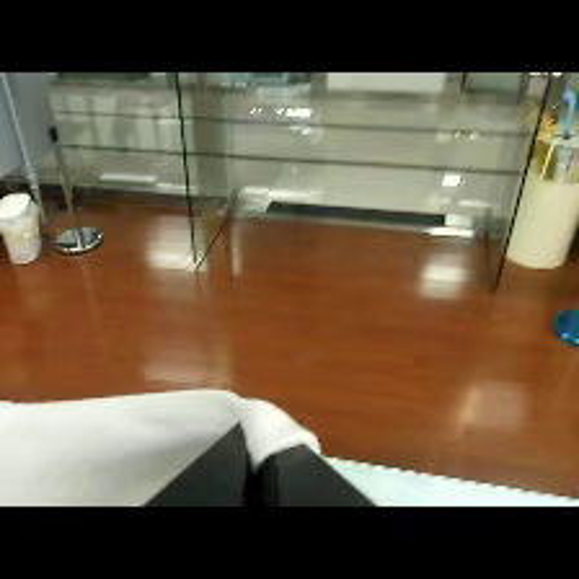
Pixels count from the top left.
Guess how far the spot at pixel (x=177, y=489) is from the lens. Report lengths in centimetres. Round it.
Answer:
14
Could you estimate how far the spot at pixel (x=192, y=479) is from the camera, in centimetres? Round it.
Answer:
14
